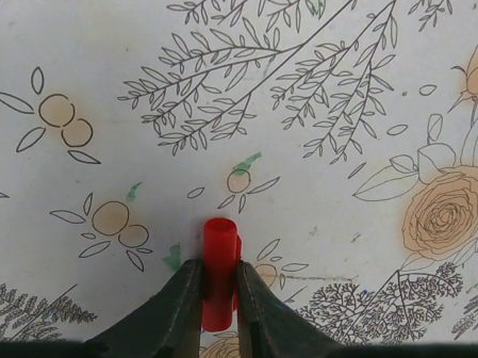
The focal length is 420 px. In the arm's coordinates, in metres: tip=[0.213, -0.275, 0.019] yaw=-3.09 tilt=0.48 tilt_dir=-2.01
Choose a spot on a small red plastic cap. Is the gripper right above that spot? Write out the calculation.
Small red plastic cap: pixel (220, 231)
Going straight down, the gripper lands at: (218, 269)
Offset right in the picture ≈ -0.001 m
Offset up in the picture ≈ 0.018 m
Picture right, in the arm's axes = (cos(yaw), sin(yaw)) = (cos(-3.09), sin(-3.09)) = (-0.999, -0.052)
Picture up, in the arm's axes = (-sin(yaw), cos(yaw)) = (0.052, -0.999)
Move = offset right × picture right + offset up × picture up = -0.001 × (-0.999, -0.052) + 0.018 × (0.052, -0.999) = (0.002, -0.018) m
Goal = tip + move = (0.213, -0.275) + (0.002, -0.018) = (0.215, -0.293) m
Length of the move = √(0.002² + (-0.018)²) = 0.018 m
Lined up (within 0.02 m)? 0.018 < 0.02, so yes
